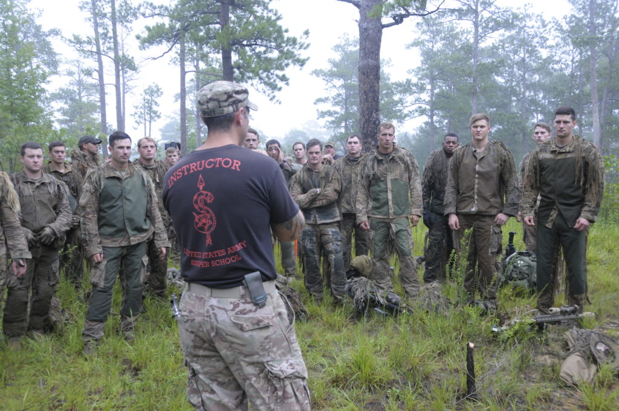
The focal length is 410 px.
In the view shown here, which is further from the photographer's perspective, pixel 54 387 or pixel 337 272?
pixel 337 272

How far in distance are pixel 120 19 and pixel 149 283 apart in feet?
50.4

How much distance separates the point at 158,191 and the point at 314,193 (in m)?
3.18

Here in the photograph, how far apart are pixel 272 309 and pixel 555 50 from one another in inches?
1461

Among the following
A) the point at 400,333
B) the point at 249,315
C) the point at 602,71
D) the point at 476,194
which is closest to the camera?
the point at 249,315

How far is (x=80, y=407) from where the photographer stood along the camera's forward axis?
324cm

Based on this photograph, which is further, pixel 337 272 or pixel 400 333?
pixel 337 272

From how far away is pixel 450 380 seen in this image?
330 cm

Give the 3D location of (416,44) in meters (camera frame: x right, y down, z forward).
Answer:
(8.45, -12.68, 32.25)

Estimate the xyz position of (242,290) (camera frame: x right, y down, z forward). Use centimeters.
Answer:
(-30, 39, 187)

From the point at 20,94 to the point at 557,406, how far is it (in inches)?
479

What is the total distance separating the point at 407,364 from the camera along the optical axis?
12.0ft

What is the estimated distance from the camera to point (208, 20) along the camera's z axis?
41.8 feet

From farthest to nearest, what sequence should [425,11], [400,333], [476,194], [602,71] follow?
[602,71] → [425,11] → [476,194] → [400,333]

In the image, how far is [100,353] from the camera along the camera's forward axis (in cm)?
405

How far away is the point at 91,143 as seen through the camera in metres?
6.97

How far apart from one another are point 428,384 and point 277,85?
12098 mm

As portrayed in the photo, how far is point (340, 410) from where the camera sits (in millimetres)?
3070

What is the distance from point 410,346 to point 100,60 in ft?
90.2

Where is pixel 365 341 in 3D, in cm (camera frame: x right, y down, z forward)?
(53, 129, 388)

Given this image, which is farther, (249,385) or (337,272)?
(337,272)

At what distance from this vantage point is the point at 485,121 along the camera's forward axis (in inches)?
195

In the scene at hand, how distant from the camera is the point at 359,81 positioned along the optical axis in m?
8.72
